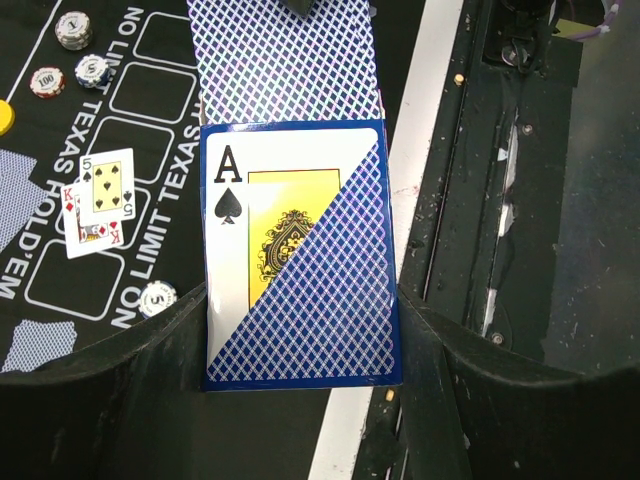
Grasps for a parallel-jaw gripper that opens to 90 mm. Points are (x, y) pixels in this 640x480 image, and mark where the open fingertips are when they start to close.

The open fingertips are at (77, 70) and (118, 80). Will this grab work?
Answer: Yes

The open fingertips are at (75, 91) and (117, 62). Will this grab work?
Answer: Yes

